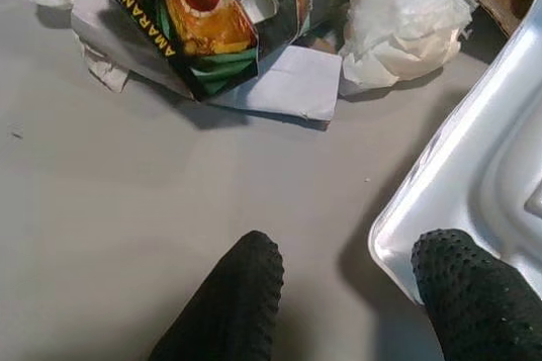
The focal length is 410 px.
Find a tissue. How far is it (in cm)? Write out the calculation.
Pixel: (408, 21)
Opposite edges: (345, 35), (458, 35)
Apparent size = 458 - 345 = 113 px
Actual size ≈ 4.7 cm
Depth = focal length · actual size / apparent size = 410 · 4.7 / 113 = 17.1 cm
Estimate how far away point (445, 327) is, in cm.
8.3
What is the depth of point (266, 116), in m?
0.17
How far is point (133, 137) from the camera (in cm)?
15.3
